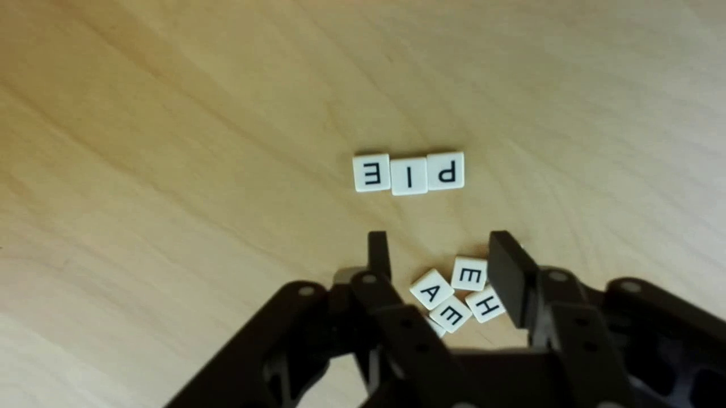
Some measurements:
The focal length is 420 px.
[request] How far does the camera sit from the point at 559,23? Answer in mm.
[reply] 193 millimeters
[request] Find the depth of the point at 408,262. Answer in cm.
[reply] 23.3 centimeters
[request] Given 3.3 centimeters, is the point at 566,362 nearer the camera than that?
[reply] no
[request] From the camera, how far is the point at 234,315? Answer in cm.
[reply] 24.6 centimeters
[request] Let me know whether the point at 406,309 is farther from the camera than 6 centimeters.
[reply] yes
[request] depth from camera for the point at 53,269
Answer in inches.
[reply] 9.4 inches
